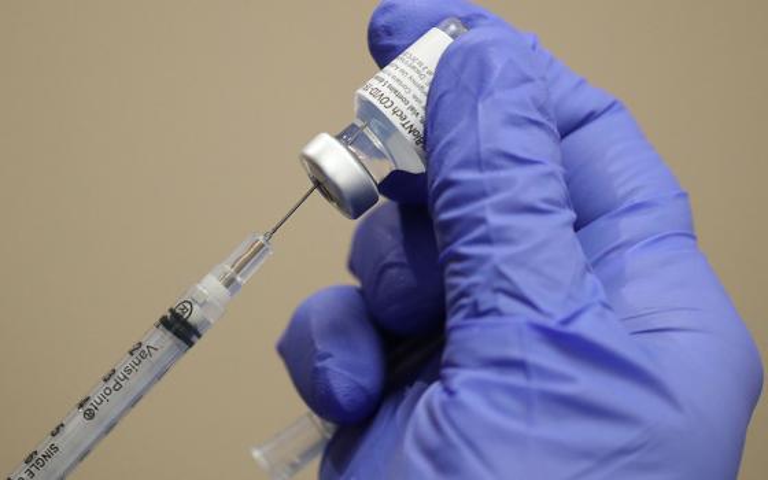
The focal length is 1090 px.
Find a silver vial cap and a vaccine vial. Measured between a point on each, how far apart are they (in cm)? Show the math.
Silver vial cap: pixel (339, 176), depth ≈ 15.9 cm
Vaccine vial: pixel (380, 128), depth ≈ 16.5 cm
Gap in the image plane ≈ 1.0 cm
Depth gap = 16.5 - 15.9 = 0.6 cm
Distance = sqrt(gap in the image plane^2 + depth gap^2) = sqrt(1.0^2 + 0.6^2) = 1.2 cm
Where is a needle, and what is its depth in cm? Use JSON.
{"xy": [290, 213], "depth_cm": 17.2}
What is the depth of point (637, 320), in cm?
16.3
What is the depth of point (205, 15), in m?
0.245
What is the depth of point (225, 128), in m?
0.249
